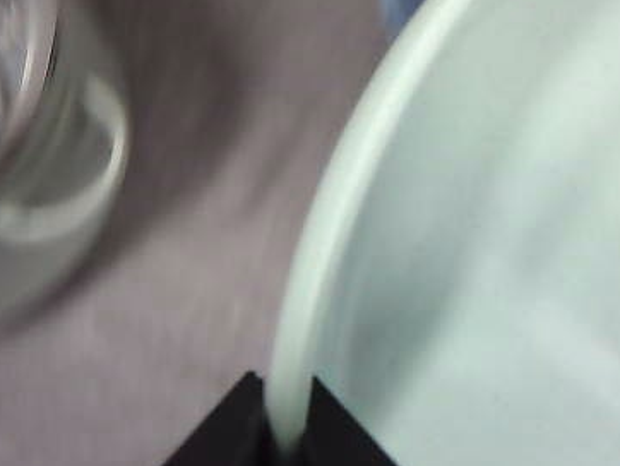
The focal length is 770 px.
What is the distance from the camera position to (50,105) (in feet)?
1.017

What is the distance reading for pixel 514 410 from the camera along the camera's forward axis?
0.560 feet

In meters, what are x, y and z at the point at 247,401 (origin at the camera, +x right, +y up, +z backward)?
(-0.009, -0.025, -0.113)

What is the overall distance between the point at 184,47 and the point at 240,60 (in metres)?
0.036

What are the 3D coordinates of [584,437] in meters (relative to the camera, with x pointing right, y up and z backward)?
(0.063, -0.047, -0.184)

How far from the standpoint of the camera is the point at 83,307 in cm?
41.5

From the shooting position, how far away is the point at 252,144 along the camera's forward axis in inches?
17.48

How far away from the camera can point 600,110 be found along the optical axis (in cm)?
16.4

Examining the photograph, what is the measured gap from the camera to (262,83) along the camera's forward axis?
17.93 inches

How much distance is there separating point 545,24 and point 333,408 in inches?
3.21

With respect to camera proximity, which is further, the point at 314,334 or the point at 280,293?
the point at 280,293

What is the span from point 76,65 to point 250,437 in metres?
0.263

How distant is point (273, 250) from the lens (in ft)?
1.396

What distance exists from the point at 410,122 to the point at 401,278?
0.029 m

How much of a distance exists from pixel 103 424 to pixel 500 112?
311mm

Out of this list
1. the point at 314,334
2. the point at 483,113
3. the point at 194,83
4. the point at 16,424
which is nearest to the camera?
the point at 314,334

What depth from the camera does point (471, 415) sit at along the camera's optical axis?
0.163 metres

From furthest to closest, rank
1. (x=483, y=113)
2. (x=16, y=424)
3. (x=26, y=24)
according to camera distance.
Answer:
(x=16, y=424), (x=26, y=24), (x=483, y=113)

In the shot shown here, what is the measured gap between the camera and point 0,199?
300 mm

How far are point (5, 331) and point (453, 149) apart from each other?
1.106 ft

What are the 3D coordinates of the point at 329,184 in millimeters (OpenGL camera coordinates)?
(2, 6, -97)

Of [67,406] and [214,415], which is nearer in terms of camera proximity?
[214,415]
